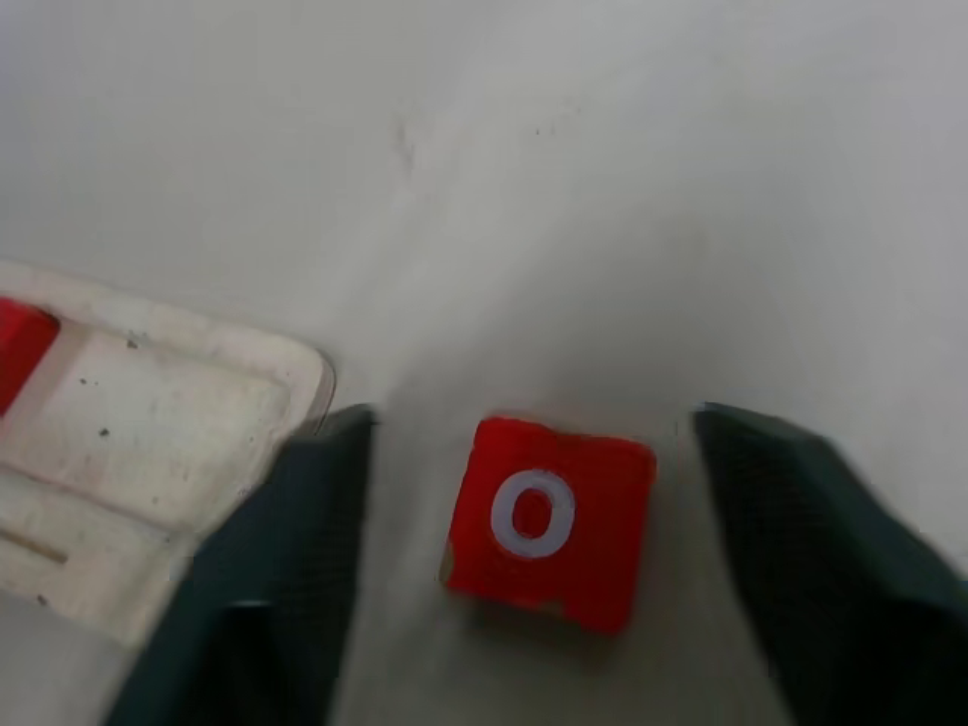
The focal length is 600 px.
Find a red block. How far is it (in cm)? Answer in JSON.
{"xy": [549, 513], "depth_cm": 9.5}
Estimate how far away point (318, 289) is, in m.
0.129
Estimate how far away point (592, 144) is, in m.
0.135
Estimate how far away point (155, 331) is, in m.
0.126
